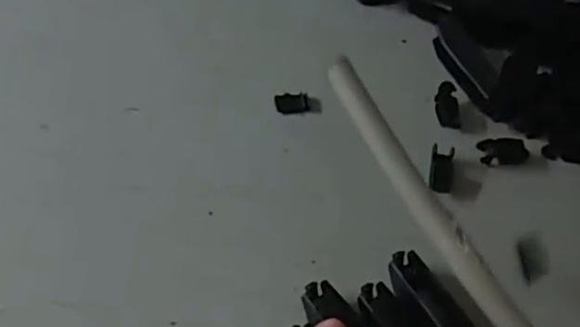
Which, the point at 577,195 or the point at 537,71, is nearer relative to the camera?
the point at 577,195

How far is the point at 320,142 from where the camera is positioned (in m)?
0.373

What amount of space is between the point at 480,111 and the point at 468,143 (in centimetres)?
3.1

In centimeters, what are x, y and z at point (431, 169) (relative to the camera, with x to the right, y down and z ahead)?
(7.9, 0.3, 36.5)

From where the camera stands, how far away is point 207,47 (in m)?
0.410

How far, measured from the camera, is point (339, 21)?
427 mm

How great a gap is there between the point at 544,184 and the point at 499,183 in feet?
0.089

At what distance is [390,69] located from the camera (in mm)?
411

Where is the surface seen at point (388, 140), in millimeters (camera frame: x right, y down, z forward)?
(43, -10, 283)

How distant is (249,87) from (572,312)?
0.214 meters

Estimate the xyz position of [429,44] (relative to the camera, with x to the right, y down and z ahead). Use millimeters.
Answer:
(91, -78, 423)

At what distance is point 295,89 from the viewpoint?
39.2 centimetres

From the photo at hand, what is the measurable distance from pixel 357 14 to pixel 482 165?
13.4cm

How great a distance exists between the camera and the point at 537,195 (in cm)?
36.7

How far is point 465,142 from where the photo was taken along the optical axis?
37.7 cm

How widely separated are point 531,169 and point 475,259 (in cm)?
13.6

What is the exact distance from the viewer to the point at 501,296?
261mm

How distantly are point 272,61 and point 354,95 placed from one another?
0.424ft

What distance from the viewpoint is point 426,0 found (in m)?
0.439

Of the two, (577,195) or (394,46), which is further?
(394,46)

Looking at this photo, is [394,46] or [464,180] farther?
[394,46]
